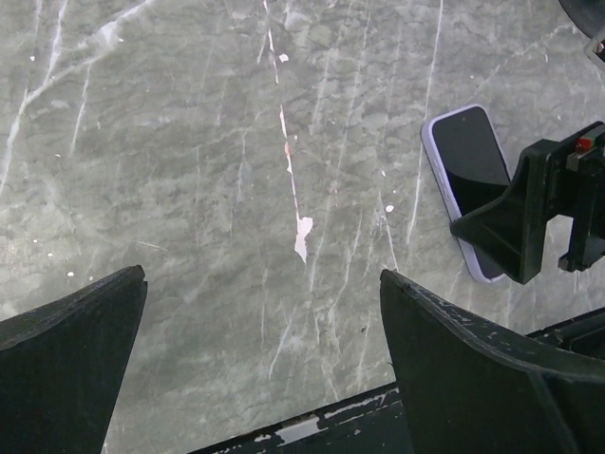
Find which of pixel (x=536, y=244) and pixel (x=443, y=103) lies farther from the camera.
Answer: pixel (x=443, y=103)
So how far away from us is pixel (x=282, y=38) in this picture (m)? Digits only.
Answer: 0.306
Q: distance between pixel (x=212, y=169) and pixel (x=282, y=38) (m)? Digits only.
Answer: 0.118
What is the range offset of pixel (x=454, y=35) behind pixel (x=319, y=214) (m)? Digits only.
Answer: 0.093
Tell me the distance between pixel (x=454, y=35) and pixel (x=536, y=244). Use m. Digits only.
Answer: 0.223
